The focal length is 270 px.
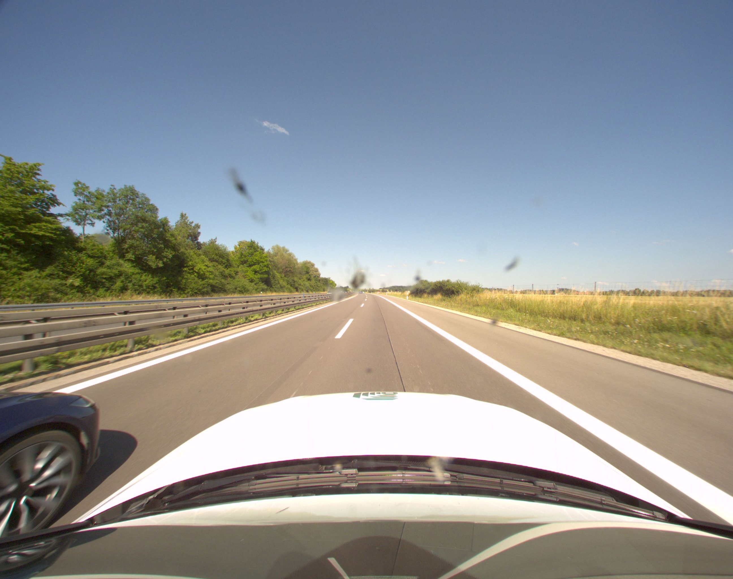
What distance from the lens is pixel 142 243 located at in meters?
31.1

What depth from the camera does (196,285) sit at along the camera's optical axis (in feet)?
122

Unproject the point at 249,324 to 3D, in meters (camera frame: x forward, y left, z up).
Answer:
(12.66, 5.63, -1.68)

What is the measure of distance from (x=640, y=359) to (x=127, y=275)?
37.8 m

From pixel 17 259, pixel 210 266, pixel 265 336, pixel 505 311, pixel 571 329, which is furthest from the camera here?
pixel 210 266

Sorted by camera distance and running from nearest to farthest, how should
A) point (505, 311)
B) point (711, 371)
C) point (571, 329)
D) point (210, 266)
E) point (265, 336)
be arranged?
point (711, 371)
point (265, 336)
point (571, 329)
point (505, 311)
point (210, 266)

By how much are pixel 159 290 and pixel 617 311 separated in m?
39.3

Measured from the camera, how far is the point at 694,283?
9.15m

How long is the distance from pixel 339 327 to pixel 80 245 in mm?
27984

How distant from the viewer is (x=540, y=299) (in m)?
15.2

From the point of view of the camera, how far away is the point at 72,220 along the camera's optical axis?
26.0 meters

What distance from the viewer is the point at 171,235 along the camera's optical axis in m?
33.6

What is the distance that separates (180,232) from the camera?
35.8m

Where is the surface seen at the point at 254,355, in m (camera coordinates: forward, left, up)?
(6.55, 2.80, -1.59)

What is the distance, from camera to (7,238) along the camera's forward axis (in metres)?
19.8

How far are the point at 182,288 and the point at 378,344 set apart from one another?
36.6 metres

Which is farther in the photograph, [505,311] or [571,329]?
[505,311]

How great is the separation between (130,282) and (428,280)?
44.3m

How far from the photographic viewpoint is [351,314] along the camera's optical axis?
59.4 feet

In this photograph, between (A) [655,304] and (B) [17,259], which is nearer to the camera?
(A) [655,304]

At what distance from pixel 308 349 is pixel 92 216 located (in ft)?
103

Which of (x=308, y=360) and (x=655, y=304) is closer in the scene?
(x=308, y=360)

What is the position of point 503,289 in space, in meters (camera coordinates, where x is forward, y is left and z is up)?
(20.35, -9.76, -0.09)
